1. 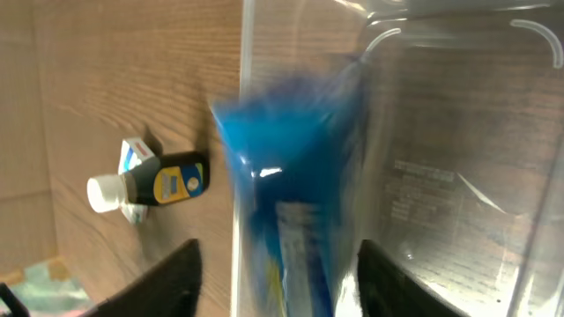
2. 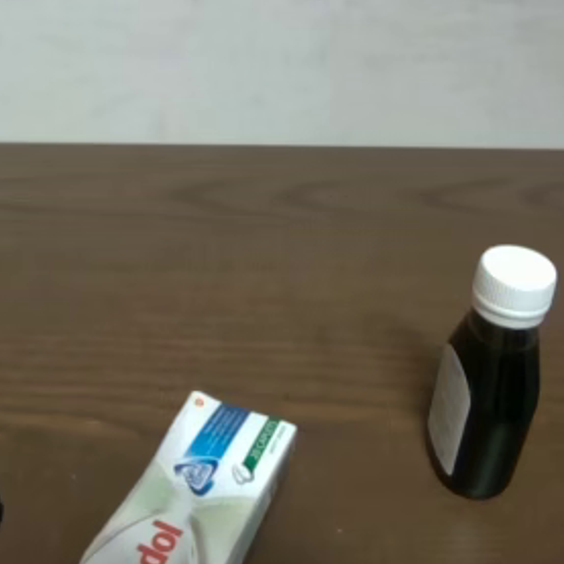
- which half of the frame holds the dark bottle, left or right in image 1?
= left
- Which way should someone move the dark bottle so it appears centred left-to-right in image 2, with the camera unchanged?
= left
